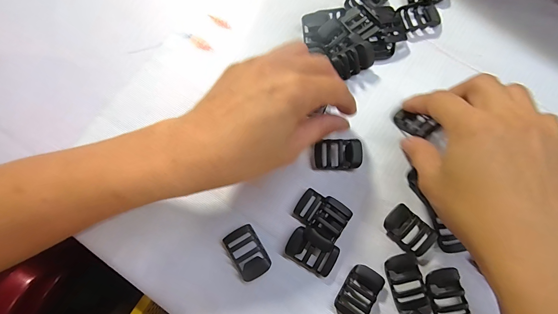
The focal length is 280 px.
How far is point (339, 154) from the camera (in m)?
0.227
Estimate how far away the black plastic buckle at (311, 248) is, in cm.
21.4
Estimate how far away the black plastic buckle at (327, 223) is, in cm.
21.8
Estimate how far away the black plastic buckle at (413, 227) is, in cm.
21.6
